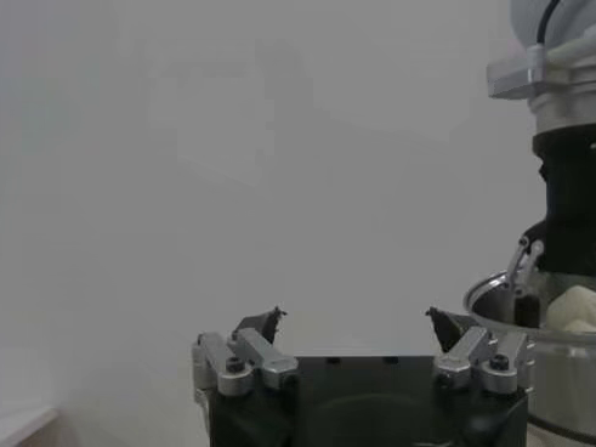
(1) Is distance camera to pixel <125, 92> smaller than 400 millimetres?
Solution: no
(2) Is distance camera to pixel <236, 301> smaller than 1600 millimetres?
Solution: yes
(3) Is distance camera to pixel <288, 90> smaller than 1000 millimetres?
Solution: yes
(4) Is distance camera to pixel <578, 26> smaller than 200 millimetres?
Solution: no
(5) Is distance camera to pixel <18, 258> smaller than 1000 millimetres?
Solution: yes
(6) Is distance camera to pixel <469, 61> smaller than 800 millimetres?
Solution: yes
